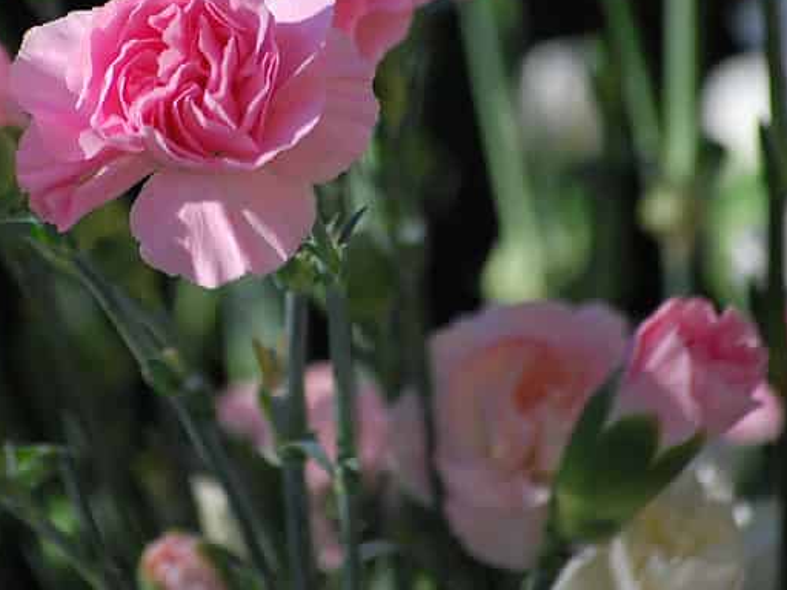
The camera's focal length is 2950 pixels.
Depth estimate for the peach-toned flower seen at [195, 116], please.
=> Roughly 15.0 in
